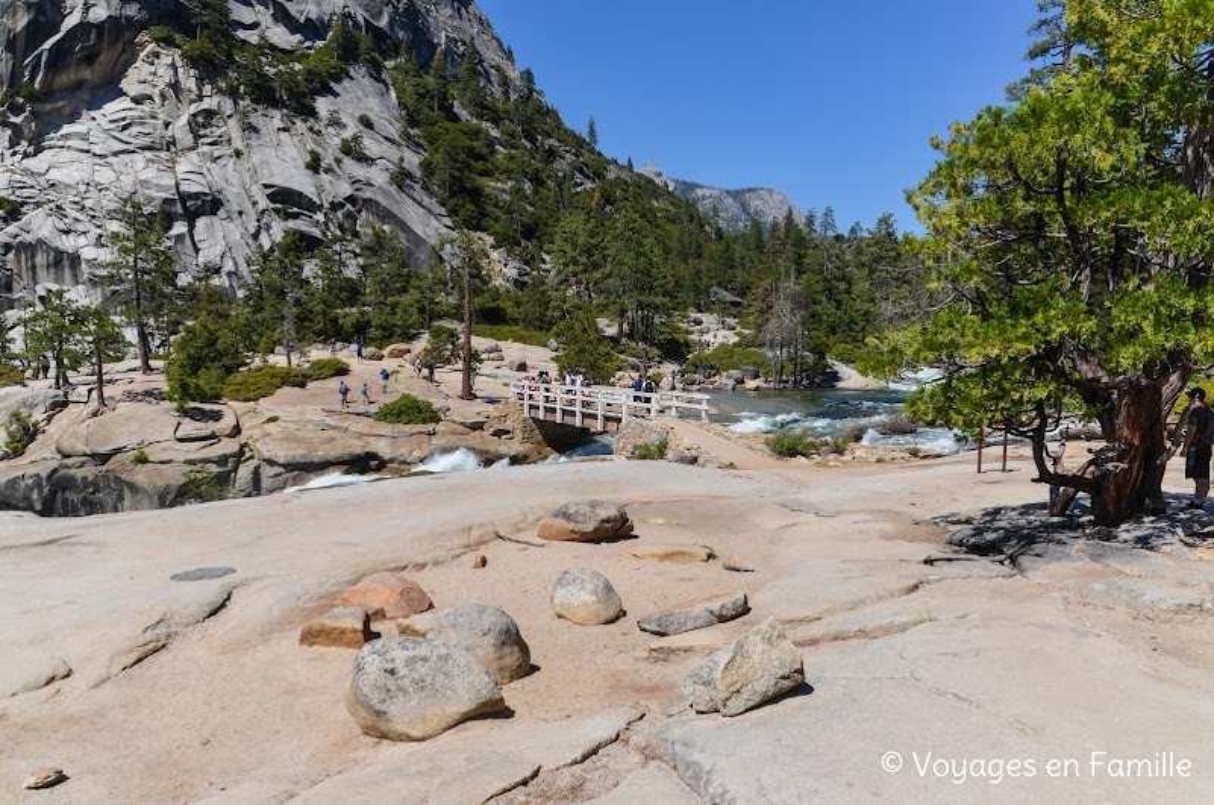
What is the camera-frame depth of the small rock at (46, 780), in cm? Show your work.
Opposite edges: (22, 786), (68, 776)
Actual span across the view ≈ 34.5 cm
Span in the image = √((68 - 22)² + (786 - 776)²) = 47 px
Focal length ≈ 680 px
Distance = focal length × actual span / span in the image = 680 × 34.5 / 47 = 499.1 cm
